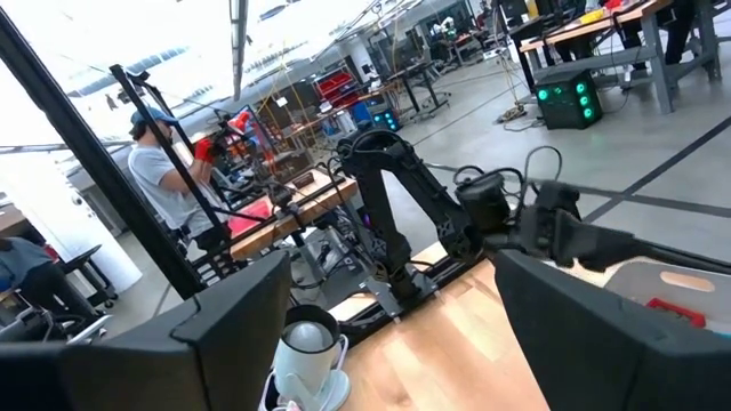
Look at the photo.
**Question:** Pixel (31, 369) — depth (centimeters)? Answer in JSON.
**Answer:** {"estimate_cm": 3.5}

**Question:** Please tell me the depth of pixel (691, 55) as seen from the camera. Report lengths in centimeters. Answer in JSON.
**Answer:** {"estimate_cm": 308.8}

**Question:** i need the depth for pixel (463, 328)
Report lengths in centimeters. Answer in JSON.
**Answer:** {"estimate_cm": 70.4}

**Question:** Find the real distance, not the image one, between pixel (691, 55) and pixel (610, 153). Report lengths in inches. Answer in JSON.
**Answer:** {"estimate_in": 49.8}

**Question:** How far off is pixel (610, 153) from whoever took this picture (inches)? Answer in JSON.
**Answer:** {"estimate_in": 109.8}

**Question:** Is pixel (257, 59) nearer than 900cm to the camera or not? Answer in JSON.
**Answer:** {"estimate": true}

